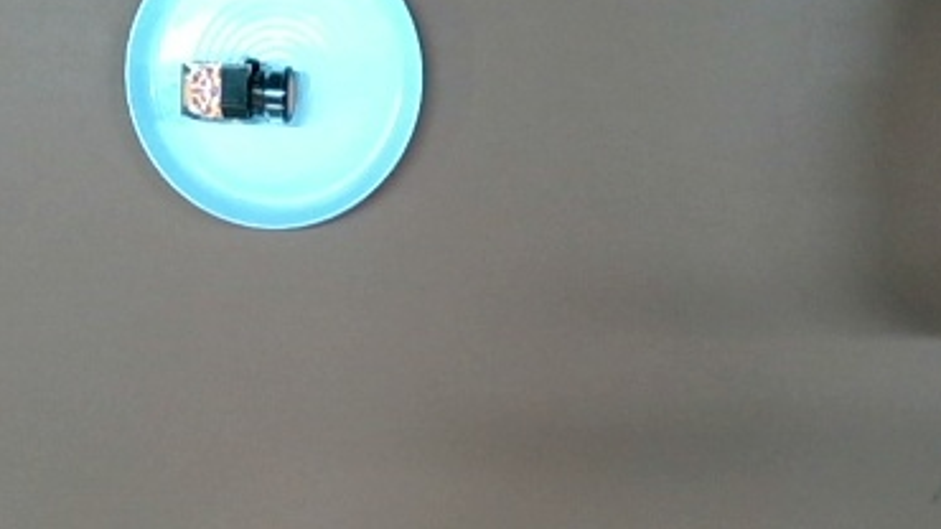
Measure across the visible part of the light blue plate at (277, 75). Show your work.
Physical size ≈ 18.5 cm
Edge pixels: (125, 75), (420, 75)
Size in the image = 420 - 125 = 295 px
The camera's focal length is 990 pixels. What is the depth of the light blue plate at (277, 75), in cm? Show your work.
Depth = focal length * physical size / size in the image = 990 * 18.5 / 295 = 62.1 cm
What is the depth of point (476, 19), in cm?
61.7
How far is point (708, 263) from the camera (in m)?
0.64
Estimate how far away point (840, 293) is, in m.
0.64
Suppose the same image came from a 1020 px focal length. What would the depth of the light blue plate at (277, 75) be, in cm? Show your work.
Depth = focal length * physical size / size in the image = 1020 * 18.5 / 295 = 64.0 cm
